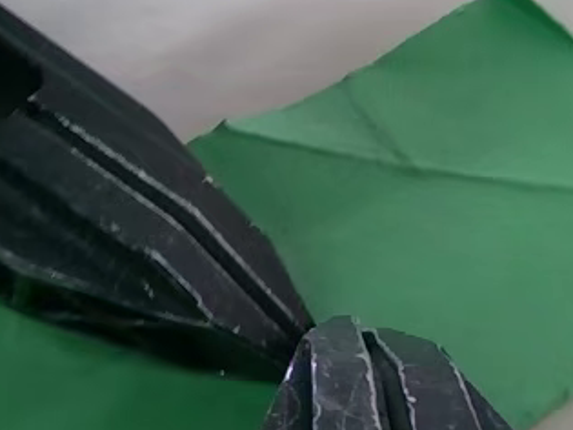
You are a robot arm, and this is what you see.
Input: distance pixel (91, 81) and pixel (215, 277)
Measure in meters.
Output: 0.034
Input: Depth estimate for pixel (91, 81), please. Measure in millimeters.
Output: 104
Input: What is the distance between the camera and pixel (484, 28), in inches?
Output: 6.3
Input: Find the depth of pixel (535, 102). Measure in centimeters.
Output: 14.3
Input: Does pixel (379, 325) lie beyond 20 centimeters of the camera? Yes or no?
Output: no
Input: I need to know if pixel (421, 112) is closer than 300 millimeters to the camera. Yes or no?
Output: yes
